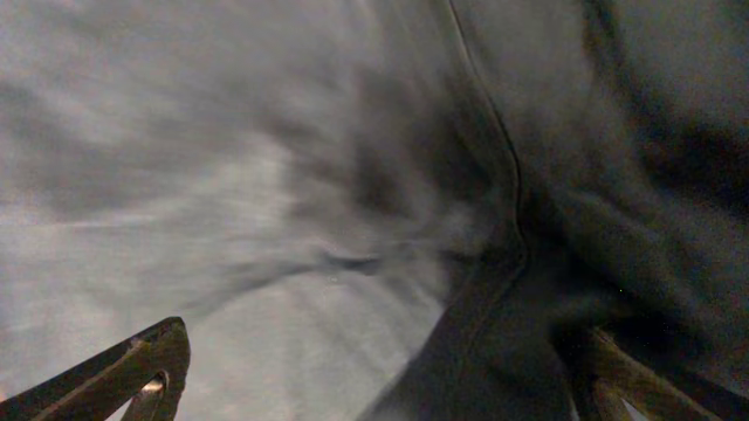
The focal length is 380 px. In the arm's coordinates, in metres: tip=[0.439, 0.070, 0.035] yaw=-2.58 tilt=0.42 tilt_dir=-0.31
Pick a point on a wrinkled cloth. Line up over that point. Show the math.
Wrinkled cloth: at (318, 174)
Spot straight below the gripper: (407, 287)
Error right in the image ≈ -0.035 m
Error up in the image ≈ 0.042 m
Image right, in the arm's axes = (cos(yaw), sin(yaw)) = (cos(-2.58), sin(-2.58)) = (-0.846, -0.533)
Image up, in the arm's axes = (-sin(yaw), cos(yaw)) = (0.533, -0.846)
Move = error right · image right + error up · image up = -0.035 · (-0.846, -0.533) + 0.042 · (0.533, -0.846) = (0.052, -0.017) m
New position = tip + move = (0.439, 0.070) + (0.052, -0.017) = (0.491, 0.053) m
Distance to move = √(0.052² + (-0.017)²) = 0.055 m
Lined up before the move (within 0.02 m)? 0.055 ≥ 0.02, so no
